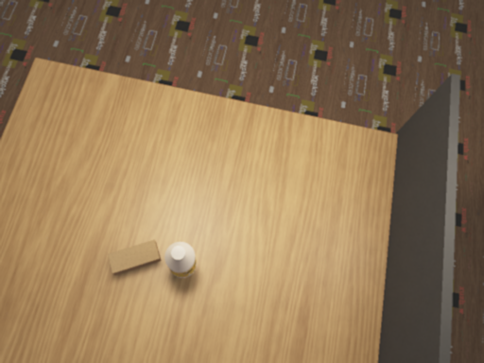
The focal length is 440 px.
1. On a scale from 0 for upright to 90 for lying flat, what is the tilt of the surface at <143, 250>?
~90°.
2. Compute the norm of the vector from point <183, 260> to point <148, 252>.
~144 millimeters.
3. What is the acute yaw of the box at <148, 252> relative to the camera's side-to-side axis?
~19°.
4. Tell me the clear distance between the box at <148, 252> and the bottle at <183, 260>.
~20 millimeters.
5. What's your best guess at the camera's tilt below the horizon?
~71°.
